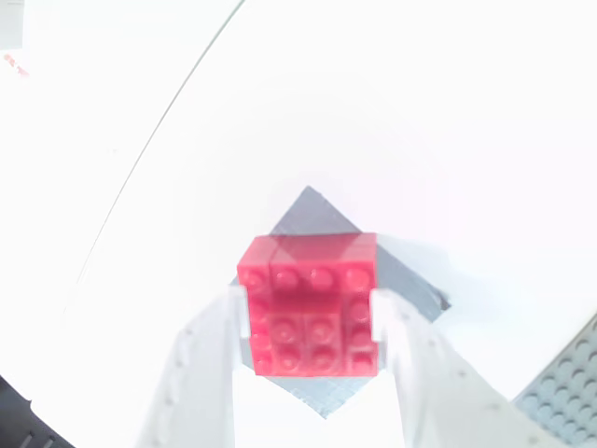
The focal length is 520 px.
**Question:** Who's farther from the camera here, point (534,227) or point (355,431)?
**Answer:** point (355,431)

**Question:** Who's farther from the camera here, point (230,267) or point (69,420)?
**Answer:** point (69,420)

**Question:** Who's farther from the camera here, point (148,319) or point (567,131)?
**Answer:** point (148,319)

